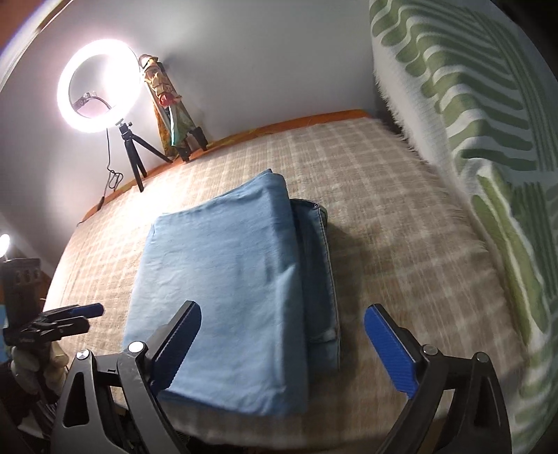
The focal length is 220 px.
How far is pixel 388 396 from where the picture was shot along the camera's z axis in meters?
0.131

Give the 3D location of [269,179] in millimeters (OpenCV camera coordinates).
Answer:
(-13, -72, 254)

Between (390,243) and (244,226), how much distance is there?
17.1 centimetres

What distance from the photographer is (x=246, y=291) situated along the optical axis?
0.194 metres

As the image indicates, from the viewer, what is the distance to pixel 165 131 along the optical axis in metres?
0.499

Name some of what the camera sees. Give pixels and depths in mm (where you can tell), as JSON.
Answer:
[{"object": "pants", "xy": [223, 279], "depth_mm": 209}, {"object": "lit ring light", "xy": [101, 84]}, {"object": "bed", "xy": [401, 217], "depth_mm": 245}, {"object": "small black tripod", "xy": [134, 157], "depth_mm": 475}]

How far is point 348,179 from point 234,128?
38.9cm

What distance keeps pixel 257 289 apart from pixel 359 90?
22.49 inches

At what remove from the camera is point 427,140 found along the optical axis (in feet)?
0.960

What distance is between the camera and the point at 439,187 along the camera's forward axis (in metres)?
0.259

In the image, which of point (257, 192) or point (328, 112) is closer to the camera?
point (257, 192)

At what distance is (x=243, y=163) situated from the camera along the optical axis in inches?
16.26

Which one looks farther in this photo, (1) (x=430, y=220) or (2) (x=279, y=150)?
(2) (x=279, y=150)

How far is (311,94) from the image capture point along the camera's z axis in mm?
470

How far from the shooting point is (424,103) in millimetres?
272

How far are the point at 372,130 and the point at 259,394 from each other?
0.494 m

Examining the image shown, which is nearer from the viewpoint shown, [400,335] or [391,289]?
[400,335]

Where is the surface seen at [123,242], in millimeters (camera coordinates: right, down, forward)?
(-342, 9, 380)
